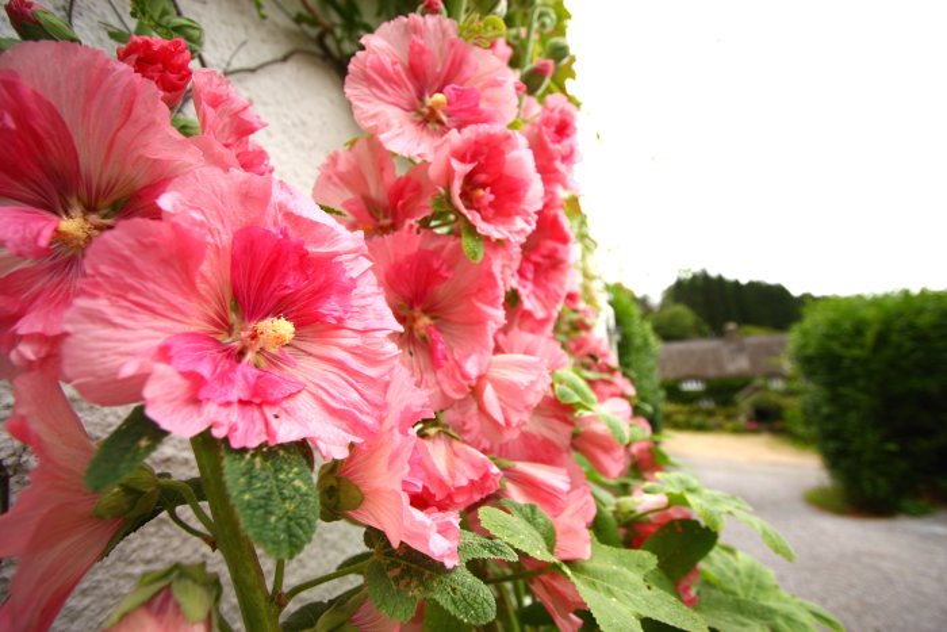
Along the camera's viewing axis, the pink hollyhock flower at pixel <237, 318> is 211 mm out.
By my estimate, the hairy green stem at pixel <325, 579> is 224 mm from the camera.
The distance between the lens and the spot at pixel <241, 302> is 211 mm.
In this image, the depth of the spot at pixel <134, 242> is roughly 196 mm.
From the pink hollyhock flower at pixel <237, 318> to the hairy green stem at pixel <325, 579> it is 97 mm.
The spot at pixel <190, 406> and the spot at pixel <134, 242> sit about 54 mm from each other.
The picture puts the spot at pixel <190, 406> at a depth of 196 mm.
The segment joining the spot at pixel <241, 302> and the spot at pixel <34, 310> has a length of 65 mm.
